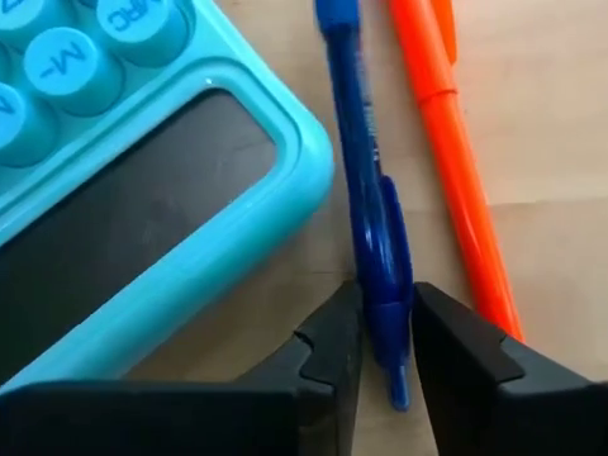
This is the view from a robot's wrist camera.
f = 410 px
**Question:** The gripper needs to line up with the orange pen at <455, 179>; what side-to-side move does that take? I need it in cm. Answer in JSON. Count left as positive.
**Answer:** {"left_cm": -1.7}

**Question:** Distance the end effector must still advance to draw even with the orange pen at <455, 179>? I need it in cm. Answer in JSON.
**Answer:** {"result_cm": 1.3}

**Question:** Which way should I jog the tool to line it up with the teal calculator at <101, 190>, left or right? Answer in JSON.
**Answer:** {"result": "left"}

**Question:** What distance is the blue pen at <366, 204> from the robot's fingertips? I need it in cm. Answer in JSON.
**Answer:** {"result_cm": 2.9}

